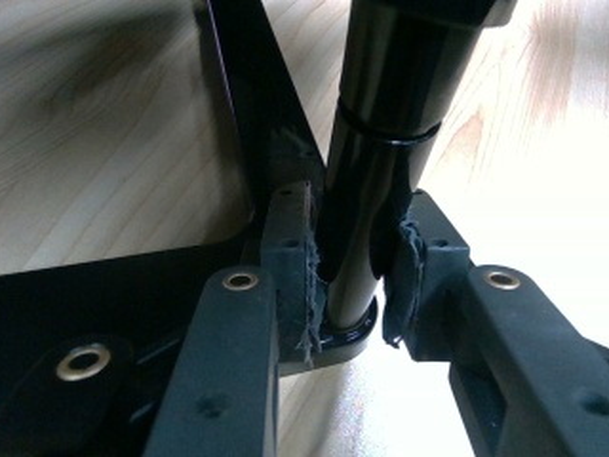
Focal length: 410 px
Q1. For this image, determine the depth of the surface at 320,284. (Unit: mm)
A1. 96

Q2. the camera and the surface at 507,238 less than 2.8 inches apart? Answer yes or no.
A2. no

